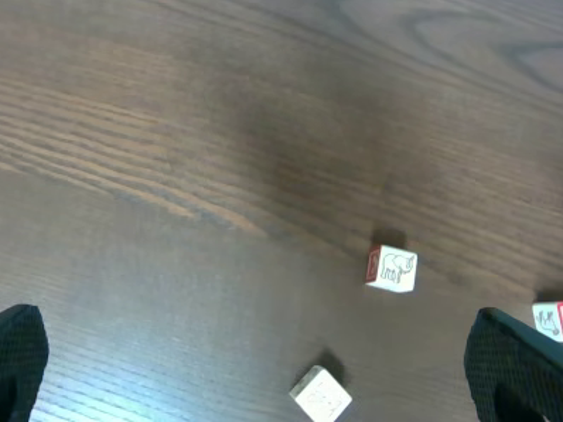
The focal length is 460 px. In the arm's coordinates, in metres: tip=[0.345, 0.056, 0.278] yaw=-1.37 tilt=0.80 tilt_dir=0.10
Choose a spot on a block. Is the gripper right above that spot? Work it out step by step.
Block: at (320, 394)
Going straight down, the gripper lands at: (211, 329)
Offset right in the image: about 0.078 m
Offset up in the image: about -0.043 m
Image right, in the arm's axes = (cos(yaw), sin(yaw)) = (cos(-1.37), sin(-1.37)) = (0.199, -0.980)
Image up, in the arm's axes = (-sin(yaw), cos(yaw)) = (0.980, 0.199)
Move = offset right * image right + offset up * image up = 0.078 * (0.199, -0.980) + (-0.043) * (0.980, 0.199) = (-0.027, -0.085) m
New position = tip + move = (0.345, 0.056) + (-0.027, -0.085) = (0.318, -0.029) m
Distance to move = sqrt((-0.027)^2 + (-0.085)^2) = 0.089 m
Lined up (within 0.02 m)? 0.089 >= 0.02, so no
